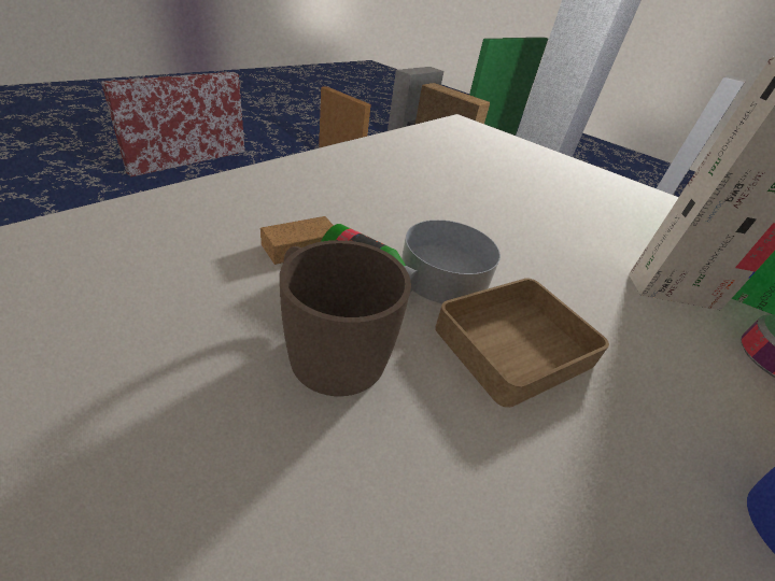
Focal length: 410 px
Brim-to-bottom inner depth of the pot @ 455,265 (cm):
3.5
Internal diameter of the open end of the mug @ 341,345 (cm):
8.8
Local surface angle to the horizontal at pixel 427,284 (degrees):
89
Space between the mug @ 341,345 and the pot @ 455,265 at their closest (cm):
7.8
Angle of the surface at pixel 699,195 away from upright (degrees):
0
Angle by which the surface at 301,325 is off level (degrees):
89
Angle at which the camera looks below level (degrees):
39
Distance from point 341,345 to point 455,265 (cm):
24.2
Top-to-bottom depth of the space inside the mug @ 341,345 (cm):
8.9
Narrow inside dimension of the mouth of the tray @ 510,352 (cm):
10.4
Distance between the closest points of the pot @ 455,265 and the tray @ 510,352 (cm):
1.1
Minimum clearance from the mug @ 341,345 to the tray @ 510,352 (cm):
5.7
